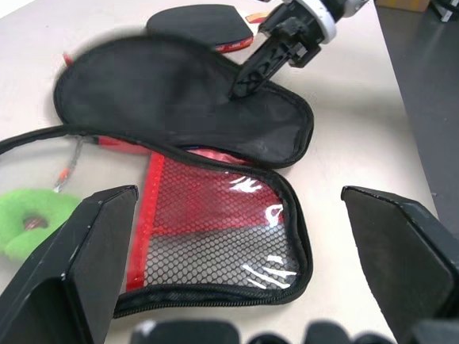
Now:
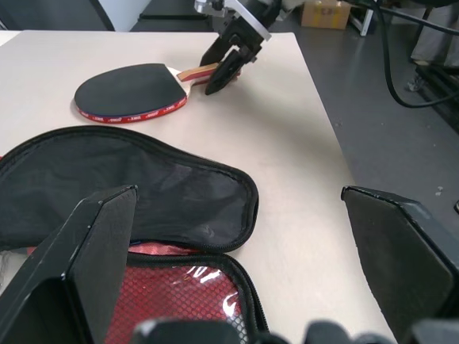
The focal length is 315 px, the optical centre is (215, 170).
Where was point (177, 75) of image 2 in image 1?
[245, 17]
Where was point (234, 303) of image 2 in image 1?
[277, 214]
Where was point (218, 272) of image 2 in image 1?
[266, 186]
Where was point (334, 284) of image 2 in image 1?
hidden
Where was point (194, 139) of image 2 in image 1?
hidden
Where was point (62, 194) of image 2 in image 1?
[129, 99]
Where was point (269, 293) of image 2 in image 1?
[311, 213]
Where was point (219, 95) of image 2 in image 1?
hidden
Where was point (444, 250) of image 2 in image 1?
on the gripper
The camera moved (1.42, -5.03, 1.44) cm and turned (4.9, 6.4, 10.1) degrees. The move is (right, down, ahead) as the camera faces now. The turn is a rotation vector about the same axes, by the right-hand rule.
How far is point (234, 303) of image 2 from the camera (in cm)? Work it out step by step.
In image 1: (277, 214)
Lens distortion: small
Corrected for the turn = (277, 214) rotated by (-4.9, -6.4, -10.1) degrees = (251, 232)
Parallax in y = 232 - 303 = -71 px
Pixels from centre = 232 - 170 = 62 px
Depth = (focal length * move down - pixels from centre * move ahead) / parallax = (315 * (-5.03) - 62 * 1.44) / (-71) = (-1584.45 - 89.28) / (-71) = -1673.73 / (-71) = 23.6 cm
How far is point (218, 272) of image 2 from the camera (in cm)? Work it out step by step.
In image 1: (266, 186)
Lens distortion: small
Corrected for the turn = (266, 186) rotated by (-4.9, -6.4, -10.1) degrees = (235, 207)
Parallax in y = 207 - 272 = -65 px
Pixels from centre = 207 - 170 = 37 px
Depth = (focal length * move down - pixels from centre * move ahead) / parallax = (315 * (-5.03) - 37 * 1.44) / (-65) = (-1584.45 - 53.28) / (-65) = -1637.73 / (-65) = 25.2 cm
